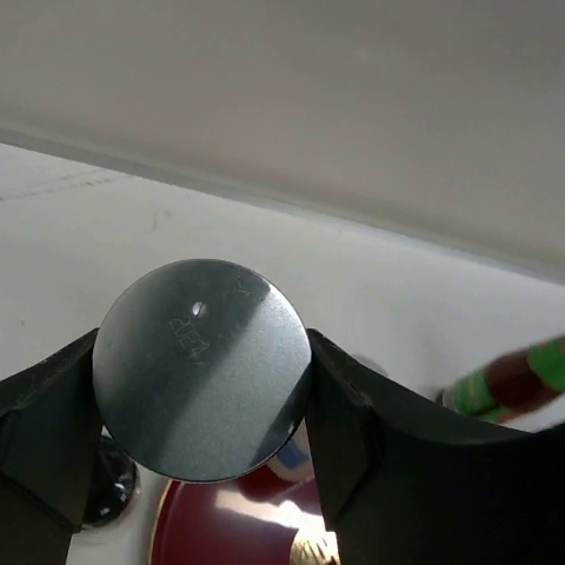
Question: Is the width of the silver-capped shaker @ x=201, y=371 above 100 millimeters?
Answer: Nope

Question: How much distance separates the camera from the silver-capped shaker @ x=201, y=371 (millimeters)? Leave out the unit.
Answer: 121

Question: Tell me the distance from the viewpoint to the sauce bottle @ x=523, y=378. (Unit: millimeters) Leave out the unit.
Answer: 366

